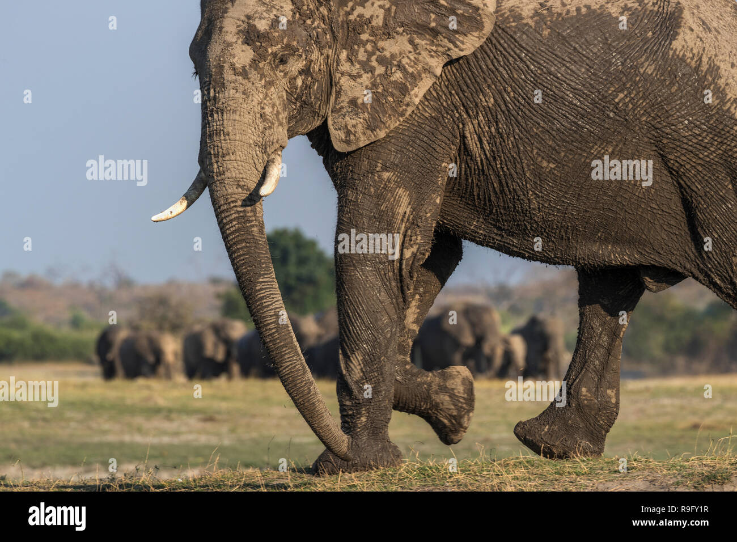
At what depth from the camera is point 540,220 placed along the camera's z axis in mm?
7523

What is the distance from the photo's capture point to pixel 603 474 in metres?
7.12

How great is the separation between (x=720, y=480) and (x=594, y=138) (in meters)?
2.48

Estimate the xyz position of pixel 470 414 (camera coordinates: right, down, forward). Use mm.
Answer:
(808, 1141, 8156)

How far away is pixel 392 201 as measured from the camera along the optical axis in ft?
23.6

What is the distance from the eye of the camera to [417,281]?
831 cm

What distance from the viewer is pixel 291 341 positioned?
6.33m

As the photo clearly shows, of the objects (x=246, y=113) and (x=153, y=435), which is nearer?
(x=246, y=113)

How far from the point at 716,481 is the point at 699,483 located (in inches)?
4.3

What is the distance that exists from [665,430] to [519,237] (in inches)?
538

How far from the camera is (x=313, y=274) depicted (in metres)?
57.1

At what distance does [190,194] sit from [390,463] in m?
2.46

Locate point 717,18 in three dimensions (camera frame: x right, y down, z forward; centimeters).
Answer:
(253, -183, 745)

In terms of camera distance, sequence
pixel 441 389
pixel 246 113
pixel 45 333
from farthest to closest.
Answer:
pixel 45 333 > pixel 441 389 > pixel 246 113

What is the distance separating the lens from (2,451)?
16078mm

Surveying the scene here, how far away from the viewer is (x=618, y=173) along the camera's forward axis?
7.33 meters

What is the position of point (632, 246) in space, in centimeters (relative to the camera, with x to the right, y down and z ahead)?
(193, -18, 752)

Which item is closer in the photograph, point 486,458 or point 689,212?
point 689,212

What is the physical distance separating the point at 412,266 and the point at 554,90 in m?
1.61

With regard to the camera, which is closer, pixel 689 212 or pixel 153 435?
pixel 689 212

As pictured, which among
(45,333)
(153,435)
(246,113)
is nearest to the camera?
(246,113)

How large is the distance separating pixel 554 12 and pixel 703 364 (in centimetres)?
4968
